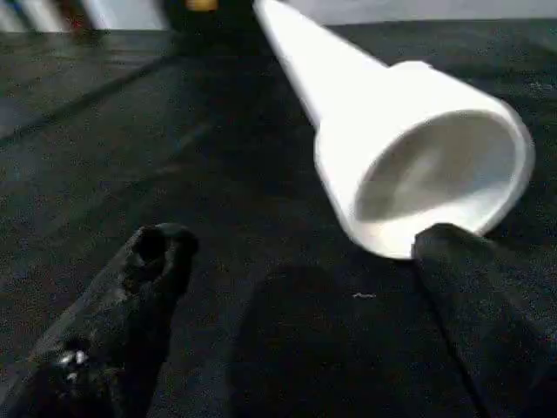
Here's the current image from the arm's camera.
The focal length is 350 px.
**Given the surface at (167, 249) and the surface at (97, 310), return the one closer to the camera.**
Looks like the surface at (97, 310).

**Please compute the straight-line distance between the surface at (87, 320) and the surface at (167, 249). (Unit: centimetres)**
It's about 2.6 cm.

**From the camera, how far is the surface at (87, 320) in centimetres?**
Approximately 5.9 cm.

